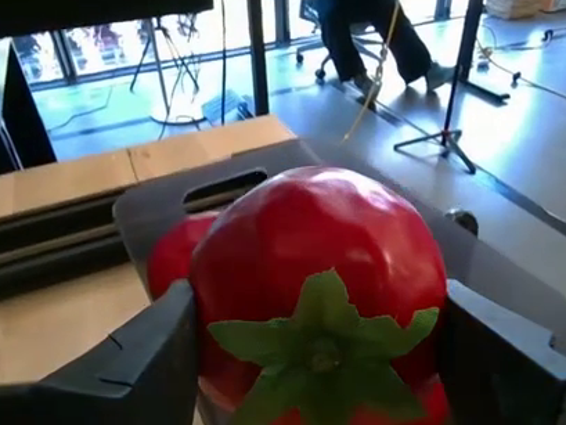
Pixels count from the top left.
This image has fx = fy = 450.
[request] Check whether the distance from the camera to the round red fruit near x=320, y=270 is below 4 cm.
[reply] no
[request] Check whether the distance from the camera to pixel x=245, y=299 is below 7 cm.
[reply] no
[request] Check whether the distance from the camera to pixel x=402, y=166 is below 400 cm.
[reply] yes
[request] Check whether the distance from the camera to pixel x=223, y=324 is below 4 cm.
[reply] no
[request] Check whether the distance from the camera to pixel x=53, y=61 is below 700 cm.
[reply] yes
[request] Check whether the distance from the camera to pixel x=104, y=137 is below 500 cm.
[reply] yes
